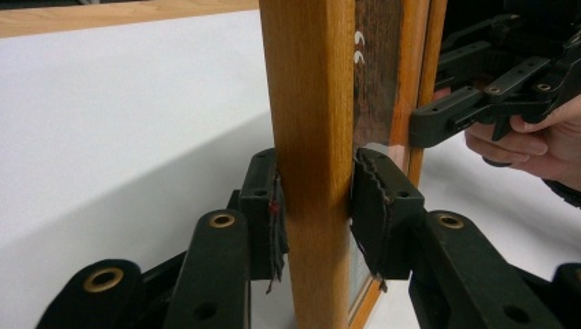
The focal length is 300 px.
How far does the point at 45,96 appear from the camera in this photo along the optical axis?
0.701ft

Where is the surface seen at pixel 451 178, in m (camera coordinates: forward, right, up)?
(0.309, 0.170, -0.016)

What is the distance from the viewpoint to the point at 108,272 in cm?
5.8

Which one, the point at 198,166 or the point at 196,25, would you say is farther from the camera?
the point at 196,25

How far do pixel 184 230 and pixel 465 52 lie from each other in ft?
0.693

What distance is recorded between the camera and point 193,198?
0.195 metres

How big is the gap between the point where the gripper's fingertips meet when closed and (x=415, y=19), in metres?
0.083

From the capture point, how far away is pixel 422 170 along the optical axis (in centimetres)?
30.3

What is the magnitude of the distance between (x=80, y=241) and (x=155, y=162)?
2.66 inches

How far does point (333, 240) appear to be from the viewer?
9.1 cm

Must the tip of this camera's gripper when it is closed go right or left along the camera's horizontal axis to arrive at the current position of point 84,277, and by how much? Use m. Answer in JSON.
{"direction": "left", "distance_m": 0.049}

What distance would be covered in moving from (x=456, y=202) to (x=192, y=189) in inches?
9.57

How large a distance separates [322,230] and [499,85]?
14.1 cm

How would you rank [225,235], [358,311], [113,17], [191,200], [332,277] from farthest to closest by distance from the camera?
[113,17] > [191,200] > [358,311] > [332,277] > [225,235]

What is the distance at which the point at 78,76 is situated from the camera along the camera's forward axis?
23.8cm

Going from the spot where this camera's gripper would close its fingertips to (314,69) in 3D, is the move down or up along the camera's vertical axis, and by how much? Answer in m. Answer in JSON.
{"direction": "up", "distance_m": 0.029}

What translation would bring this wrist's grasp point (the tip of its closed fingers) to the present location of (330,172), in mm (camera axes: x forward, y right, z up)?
(-31, 1, 4)

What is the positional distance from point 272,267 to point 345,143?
4.0cm

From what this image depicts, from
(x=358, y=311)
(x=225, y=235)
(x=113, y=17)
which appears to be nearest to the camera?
(x=225, y=235)

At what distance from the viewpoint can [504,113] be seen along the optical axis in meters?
0.161

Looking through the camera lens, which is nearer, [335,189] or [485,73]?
[335,189]

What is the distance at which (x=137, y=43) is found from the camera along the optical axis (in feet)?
0.969

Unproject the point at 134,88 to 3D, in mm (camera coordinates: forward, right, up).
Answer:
(248, -130, 64)

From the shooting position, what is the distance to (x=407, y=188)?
0.077 metres

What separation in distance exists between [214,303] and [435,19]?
16.8 centimetres

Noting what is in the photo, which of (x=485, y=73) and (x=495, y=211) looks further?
(x=495, y=211)

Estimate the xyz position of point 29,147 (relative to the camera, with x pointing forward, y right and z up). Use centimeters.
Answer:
(18.3, -16.1, 1.0)
